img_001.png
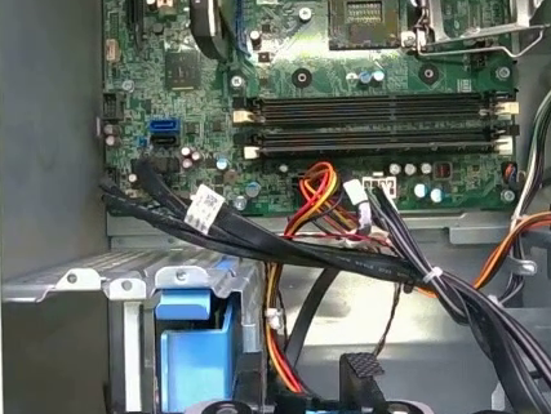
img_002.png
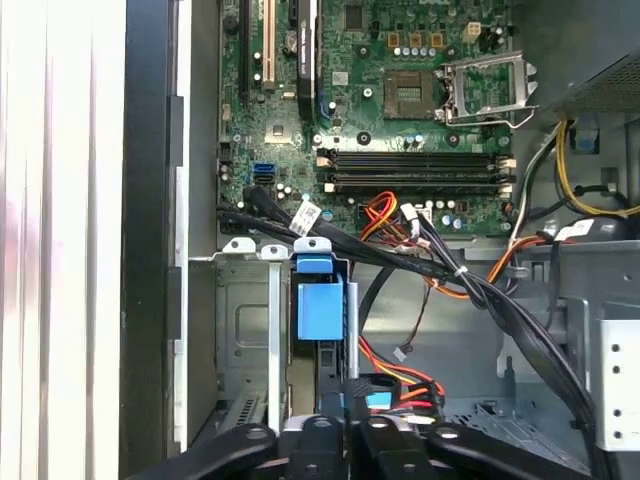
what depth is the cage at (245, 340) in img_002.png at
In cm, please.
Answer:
About 33.7 cm.
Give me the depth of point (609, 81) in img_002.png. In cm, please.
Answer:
About 25.3 cm.
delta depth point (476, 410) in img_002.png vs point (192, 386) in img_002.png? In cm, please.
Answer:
About 8.2 cm.
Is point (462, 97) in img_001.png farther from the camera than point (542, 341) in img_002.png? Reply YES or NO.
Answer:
YES.
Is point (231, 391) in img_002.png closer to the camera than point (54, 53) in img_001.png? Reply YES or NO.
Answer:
NO.
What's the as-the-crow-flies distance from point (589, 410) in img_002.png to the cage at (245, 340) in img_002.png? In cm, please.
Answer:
About 24.2 cm.
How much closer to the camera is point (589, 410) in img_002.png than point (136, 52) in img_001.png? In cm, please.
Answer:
9.6 cm.
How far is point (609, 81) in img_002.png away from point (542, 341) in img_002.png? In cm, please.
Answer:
About 17.3 cm.
